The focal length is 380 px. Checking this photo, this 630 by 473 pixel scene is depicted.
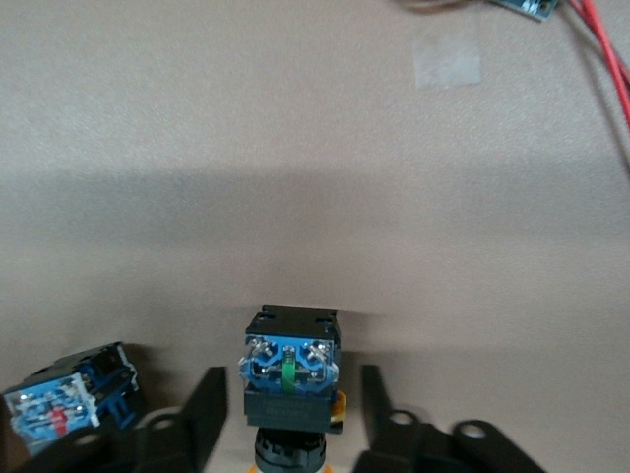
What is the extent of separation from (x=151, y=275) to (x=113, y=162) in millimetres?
49

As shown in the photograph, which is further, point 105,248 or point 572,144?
point 105,248

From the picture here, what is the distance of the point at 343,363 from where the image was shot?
0.537 feet

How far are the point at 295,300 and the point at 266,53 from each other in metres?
0.10

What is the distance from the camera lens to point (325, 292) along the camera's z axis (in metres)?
0.16

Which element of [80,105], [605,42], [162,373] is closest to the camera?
[605,42]

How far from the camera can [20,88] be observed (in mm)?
150

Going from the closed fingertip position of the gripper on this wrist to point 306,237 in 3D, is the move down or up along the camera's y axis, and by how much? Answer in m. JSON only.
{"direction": "up", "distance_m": 0.063}

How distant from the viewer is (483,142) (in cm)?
14.1

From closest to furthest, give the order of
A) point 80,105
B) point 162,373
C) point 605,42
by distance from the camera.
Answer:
point 605,42, point 80,105, point 162,373

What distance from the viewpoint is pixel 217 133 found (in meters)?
0.15

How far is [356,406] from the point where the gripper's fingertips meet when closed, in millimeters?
30

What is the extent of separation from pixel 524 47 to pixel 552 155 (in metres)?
0.04

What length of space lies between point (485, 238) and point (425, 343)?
0.05 metres

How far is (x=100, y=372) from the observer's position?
6.16 inches

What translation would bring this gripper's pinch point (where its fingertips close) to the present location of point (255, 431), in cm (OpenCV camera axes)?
(-1.8, 2.5, 1.0)

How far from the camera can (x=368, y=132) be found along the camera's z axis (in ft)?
0.47

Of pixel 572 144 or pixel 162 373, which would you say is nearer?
pixel 572 144

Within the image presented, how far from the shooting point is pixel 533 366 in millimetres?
157

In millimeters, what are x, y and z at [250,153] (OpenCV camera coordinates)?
(-26, -34, 148)

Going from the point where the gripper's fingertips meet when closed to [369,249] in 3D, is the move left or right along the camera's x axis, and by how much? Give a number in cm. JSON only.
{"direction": "right", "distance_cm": 3.1}

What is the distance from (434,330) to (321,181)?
0.08 metres

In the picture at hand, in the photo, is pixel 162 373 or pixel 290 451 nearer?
pixel 290 451

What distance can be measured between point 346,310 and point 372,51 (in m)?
0.10

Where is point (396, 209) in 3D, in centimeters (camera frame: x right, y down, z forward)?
(3.0, -1.2, 14.8)

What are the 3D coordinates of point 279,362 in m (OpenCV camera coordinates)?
(-0.014, 0.042, 0.133)

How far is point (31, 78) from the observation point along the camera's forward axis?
0.488 feet
